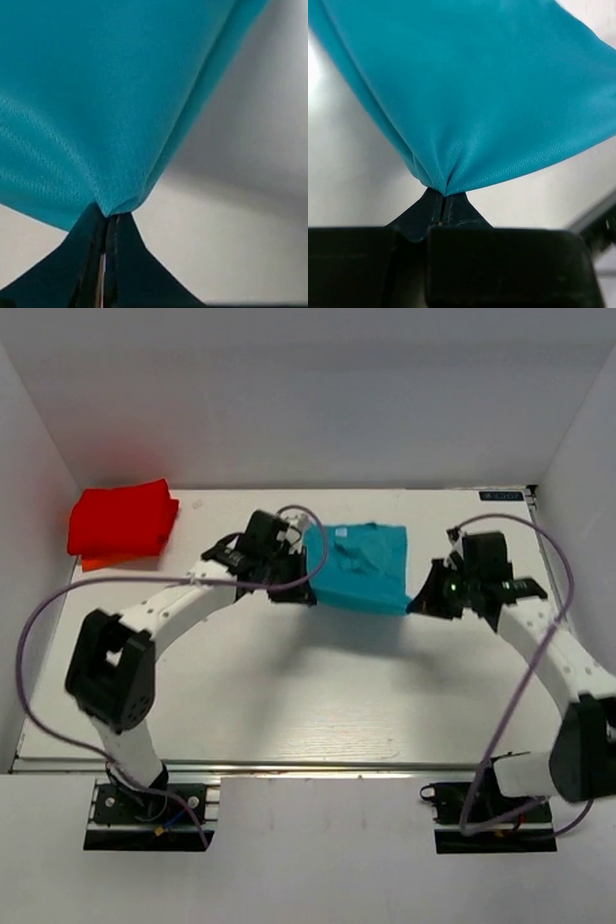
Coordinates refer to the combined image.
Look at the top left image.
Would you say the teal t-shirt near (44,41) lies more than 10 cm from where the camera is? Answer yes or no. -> yes
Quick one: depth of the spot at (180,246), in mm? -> 294 mm
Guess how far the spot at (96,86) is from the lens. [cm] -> 17.7 cm
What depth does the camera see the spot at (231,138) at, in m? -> 0.264 m
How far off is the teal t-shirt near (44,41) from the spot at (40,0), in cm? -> 2.5 cm
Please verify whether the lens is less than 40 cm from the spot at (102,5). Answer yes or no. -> yes
